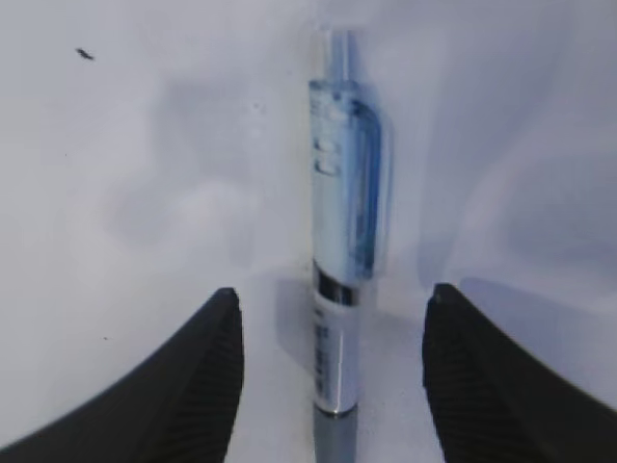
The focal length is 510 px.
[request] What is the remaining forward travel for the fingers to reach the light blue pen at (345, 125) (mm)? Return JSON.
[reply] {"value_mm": 6}
